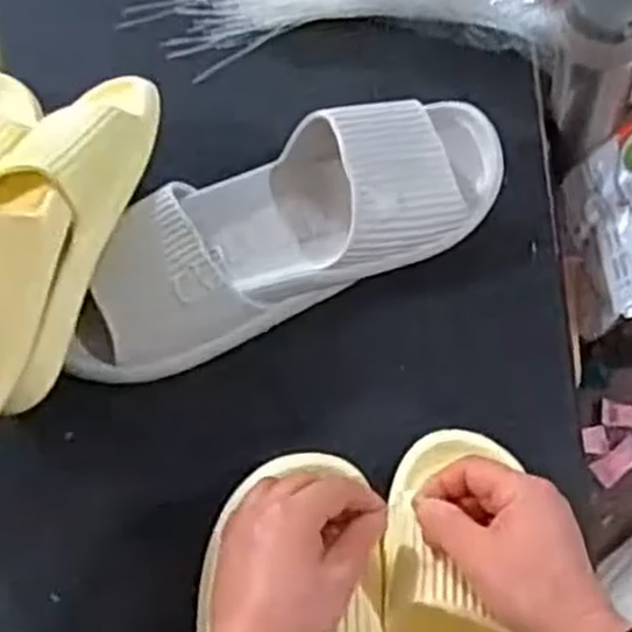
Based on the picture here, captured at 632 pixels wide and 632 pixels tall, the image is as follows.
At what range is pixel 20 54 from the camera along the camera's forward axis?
3.426 feet

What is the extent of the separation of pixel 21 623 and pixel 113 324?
19.3 cm

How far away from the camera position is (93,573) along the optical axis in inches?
22.78

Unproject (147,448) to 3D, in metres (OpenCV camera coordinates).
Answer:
(-0.113, 0.089, 0.607)

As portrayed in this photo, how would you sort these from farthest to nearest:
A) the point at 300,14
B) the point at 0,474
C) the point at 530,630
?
the point at 300,14 → the point at 0,474 → the point at 530,630

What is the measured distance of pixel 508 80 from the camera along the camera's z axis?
0.77m

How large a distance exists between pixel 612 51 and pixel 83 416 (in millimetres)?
461

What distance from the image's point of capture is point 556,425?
0.62 metres

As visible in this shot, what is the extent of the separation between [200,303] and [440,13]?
32.3cm

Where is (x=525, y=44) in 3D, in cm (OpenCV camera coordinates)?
(17.9, -23.1, 75.2)

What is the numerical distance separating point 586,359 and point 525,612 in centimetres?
33.4

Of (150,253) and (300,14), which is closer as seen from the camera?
(150,253)

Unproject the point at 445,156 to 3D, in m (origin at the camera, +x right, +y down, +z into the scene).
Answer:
(0.091, -0.112, 0.621)

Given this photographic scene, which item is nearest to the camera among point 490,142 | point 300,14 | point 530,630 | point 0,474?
point 530,630

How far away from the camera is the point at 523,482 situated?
476 millimetres

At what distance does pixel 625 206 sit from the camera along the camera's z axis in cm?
70.7

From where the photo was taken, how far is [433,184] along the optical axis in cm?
61.3

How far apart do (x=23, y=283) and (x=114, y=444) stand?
126 mm

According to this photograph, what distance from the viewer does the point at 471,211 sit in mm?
627

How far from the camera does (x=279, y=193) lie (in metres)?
0.64

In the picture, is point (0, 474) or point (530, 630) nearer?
point (530, 630)

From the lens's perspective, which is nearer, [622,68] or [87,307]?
[87,307]

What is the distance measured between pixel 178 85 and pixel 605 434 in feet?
1.50
